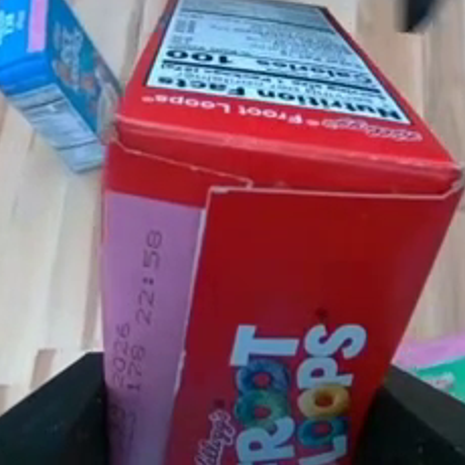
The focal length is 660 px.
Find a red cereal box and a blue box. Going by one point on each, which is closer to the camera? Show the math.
Red cereal box: at (286, 178), depth: about 7.2 cm
Blue box: at (51, 75), depth: about 41.9 cm
Comparison: 7.2 < 41.9
Closer to the camera: red cereal box
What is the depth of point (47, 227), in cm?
51.4
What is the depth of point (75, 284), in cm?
48.3
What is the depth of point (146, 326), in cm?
8.3
